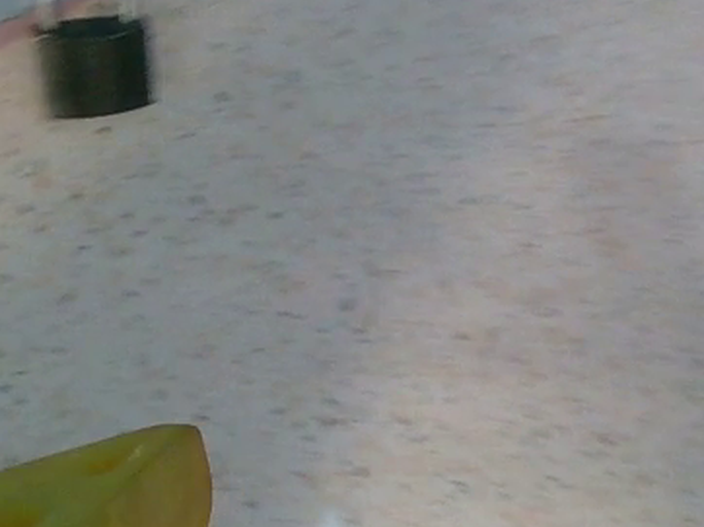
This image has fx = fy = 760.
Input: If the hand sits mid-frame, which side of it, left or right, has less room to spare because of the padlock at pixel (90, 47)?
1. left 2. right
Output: 1.
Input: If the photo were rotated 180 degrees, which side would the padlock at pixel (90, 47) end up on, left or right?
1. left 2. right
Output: 2.
